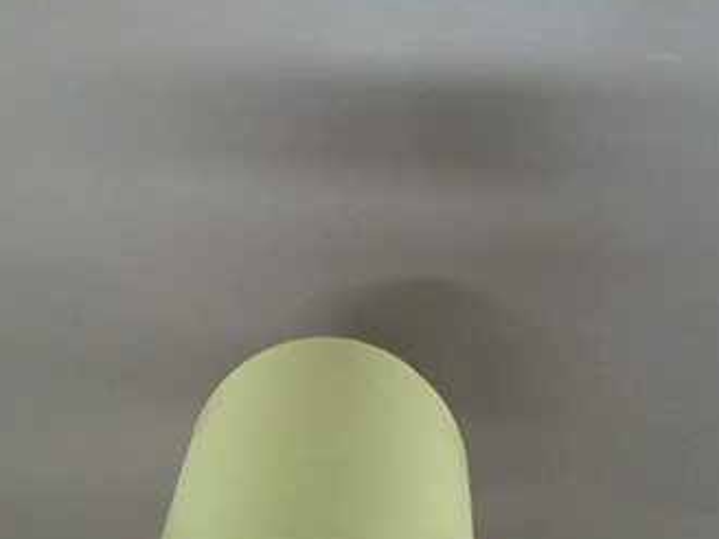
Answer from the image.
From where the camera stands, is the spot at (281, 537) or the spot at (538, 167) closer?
the spot at (281, 537)

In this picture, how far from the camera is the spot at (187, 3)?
28.5cm

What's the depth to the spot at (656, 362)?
29.6cm

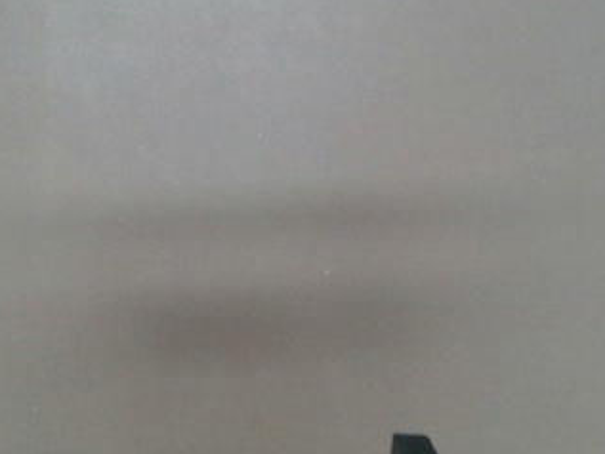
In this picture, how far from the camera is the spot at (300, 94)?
55.1cm

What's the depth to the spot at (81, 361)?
57.4cm

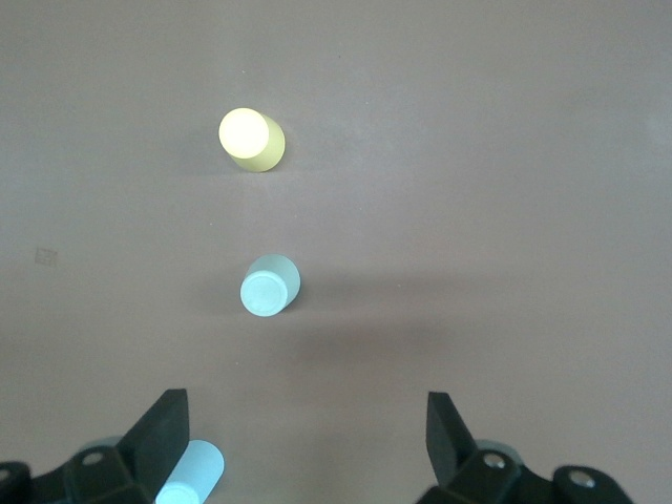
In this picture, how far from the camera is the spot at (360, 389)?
58.4cm

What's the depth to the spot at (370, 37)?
52.4cm

